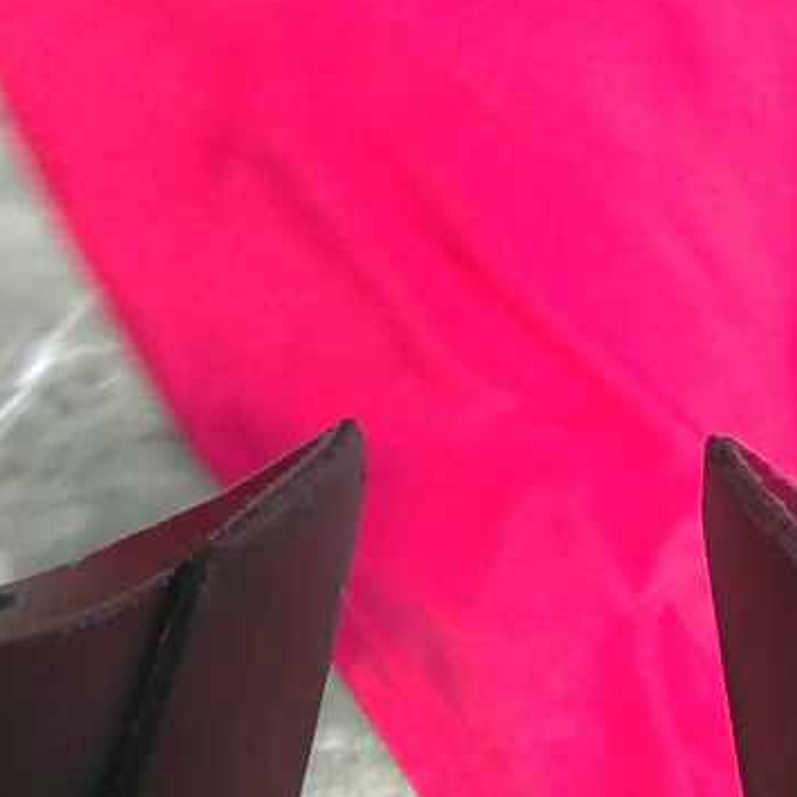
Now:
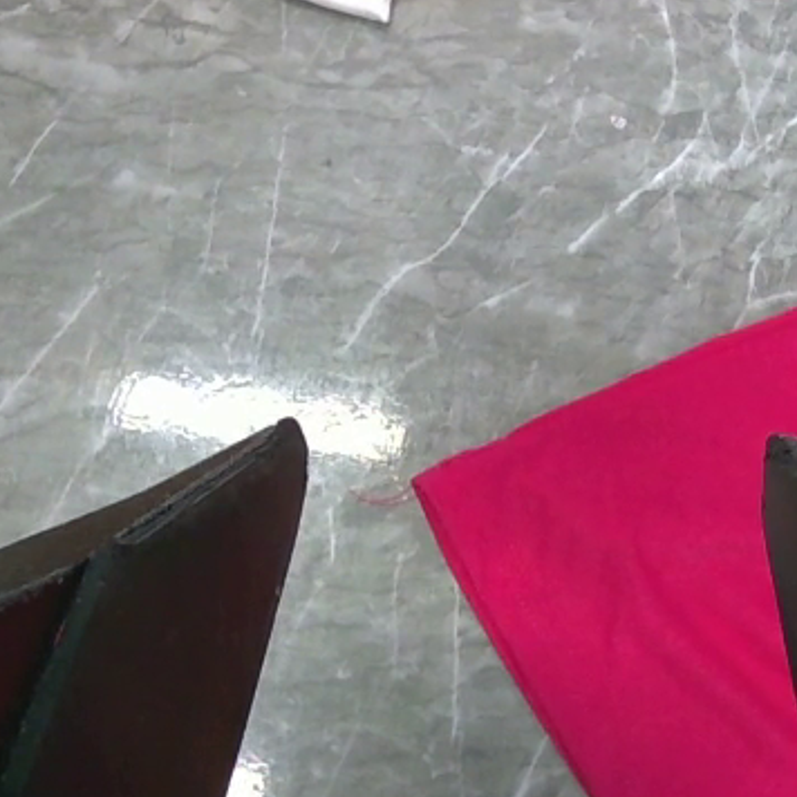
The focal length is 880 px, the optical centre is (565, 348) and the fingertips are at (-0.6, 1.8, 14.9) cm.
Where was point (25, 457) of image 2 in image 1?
out of view
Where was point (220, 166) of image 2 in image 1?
out of view
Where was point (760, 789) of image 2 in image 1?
[427, 427]
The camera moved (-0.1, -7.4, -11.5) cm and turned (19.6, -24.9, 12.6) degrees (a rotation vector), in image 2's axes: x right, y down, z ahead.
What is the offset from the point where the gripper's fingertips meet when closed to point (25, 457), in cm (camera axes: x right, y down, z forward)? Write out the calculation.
In image 1: out of view, so can't triangulate
Estimated depth ≈ 31.0 cm
Right of the camera ≈ -19.3 cm
Down from the camera ≈ 3.9 cm
Offset = (right, down, depth) − fingertips = (-19.3, 3.9, 31.0) − (-0.6, 1.8, 14.9) = (-18.7, 2.1, 16.1) cm
If I closed now, would that point be between the fingertips? no
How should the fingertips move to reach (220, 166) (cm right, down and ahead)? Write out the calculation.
In image 1: out of view, so can't triangulate
Estimated depth ≈ 34.8 cm
Right of the camera ≈ -13.8 cm
Down from the camera ≈ -7.2 cm
Offset = (right, down, depth) − fingertips = (-13.8, -7.2, 34.8) − (-0.6, 1.8, 14.9) = (-13.2, -9.0, 19.9) cm
If I closed now, would that point be between the fingertips? no
